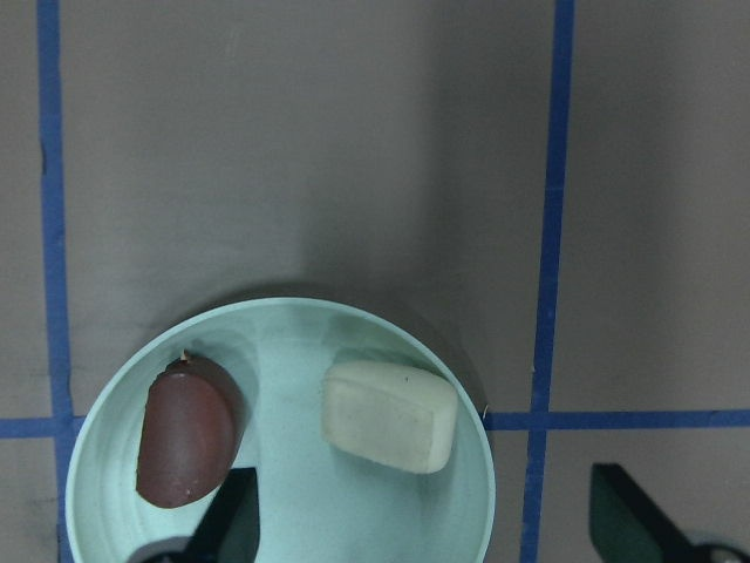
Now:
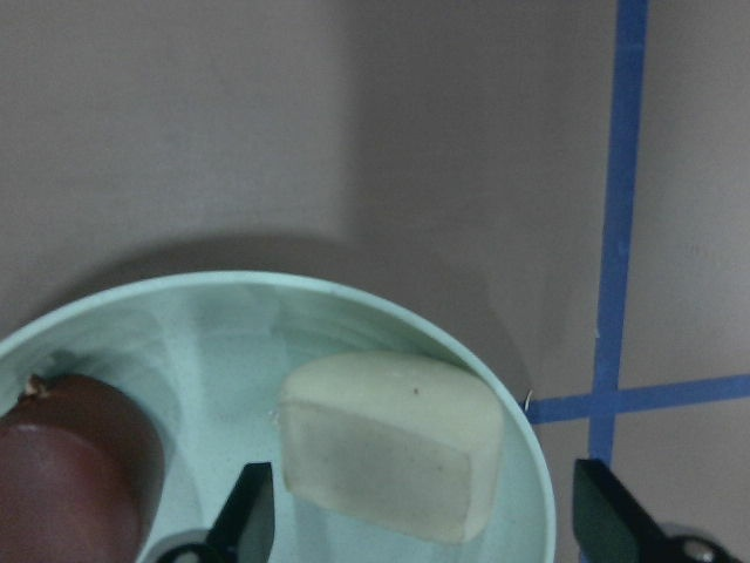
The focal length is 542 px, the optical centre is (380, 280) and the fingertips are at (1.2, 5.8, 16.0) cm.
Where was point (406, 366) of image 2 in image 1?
[402, 368]
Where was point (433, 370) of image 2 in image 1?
[419, 371]
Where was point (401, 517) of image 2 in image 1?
[391, 455]
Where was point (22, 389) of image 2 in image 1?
[176, 358]
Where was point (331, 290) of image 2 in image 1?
[361, 315]
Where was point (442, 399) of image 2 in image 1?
[421, 384]
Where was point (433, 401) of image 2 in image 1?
[416, 384]
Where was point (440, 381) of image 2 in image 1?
[421, 376]
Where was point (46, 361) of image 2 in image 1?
[188, 345]
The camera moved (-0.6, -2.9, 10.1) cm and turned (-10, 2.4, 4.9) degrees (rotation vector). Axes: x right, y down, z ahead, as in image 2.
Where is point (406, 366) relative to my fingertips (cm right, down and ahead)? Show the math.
In image 1: (402, 368)
Lens distortion: small
Corrected for the turn = (402, 368) rotated by (10, -2.4, -4.9) degrees = (382, 272)
Parallax in y = 272 - 366 = -94 px
Pixels from centre = 272 - 280 = -8 px
Depth = (focal length * move down - pixels from centre * move ahead) / parallax = (542 * (-2.9) - (-8) * 10.1) / (-94) = (-1571.8 - (-80.8)) / (-94) = -1491 / (-94) = 15.9 cm
Right of the camera = (x - centre x) * depth / focal length = (406 - 380) * 15.9 / 542 = 0.8 cm
Down from the camera = (y - centre y) * depth / focal length = (366 - 280) * 15.9 / 542 = 2.5 cm
Offset = (right, down, depth) - fingertips = (0.8, 2.5, 15.9) - (1.2, 5.8, 16.0) = (-0.4, -3.3, -0.1) cm
Would the fingertips close on that exact spot? no
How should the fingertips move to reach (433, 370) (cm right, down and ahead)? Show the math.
In image 1: (419, 371)
Lens distortion: small
Corrected for the turn = (419, 371) rotated by (10, -2.4, -4.9) degrees = (399, 273)
Parallax in y = 273 - 370 = -97 px
Pixels from centre = 273 - 280 = -7 px
Depth = (focal length * move down - pixels from centre * move ahead) / parallax = (542 * (-2.9) - (-7) * 10.1) / (-97) = (-1571.8 - (-70.7)) / (-97) = -1501.1 / (-97) = 15.5 cm
Right of the camera = (x - centre x) * depth / focal length = (433 - 380) * 15.5 / 542 = 1.5 cm
Down from the camera = (y - centre y) * depth / focal length = (370 - 280) * 15.5 / 542 = 2.6 cm
Offset = (right, down, depth) - fingertips = (1.5, 2.6, 15.5) - (1.2, 5.8, 16.0) = (0.3, -3.2, -0.5) cm
Would the fingertips close on that exact spot? no
